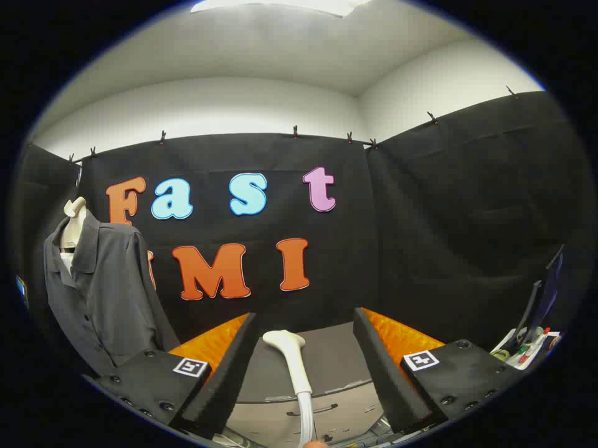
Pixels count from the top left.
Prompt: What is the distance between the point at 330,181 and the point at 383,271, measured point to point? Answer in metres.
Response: Roughly 0.772 metres.

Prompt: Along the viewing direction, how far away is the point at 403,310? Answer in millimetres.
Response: Roughly 1072 millimetres from the viewpoint.

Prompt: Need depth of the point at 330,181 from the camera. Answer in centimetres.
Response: The depth is 124.6 centimetres.

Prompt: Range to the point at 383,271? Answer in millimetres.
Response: 1264 millimetres, roughly.

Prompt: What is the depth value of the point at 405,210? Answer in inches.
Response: Roughly 45.3 inches from the viewpoint.

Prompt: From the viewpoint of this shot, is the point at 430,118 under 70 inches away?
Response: Yes

